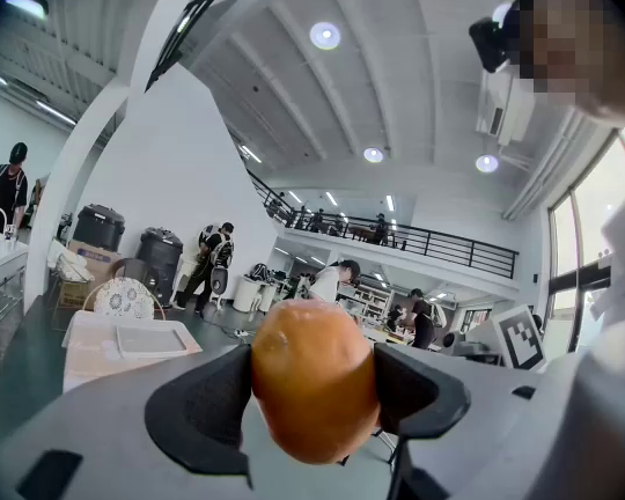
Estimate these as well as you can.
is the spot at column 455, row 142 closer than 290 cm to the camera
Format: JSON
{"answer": false}
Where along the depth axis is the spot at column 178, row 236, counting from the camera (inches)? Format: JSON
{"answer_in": 99.9}
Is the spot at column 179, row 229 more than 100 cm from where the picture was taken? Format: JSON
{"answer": true}
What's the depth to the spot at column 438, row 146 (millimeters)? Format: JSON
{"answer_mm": 4251}
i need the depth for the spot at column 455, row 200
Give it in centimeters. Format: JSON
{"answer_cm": 468.6}
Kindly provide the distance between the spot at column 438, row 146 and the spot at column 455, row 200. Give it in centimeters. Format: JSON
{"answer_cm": 179.1}
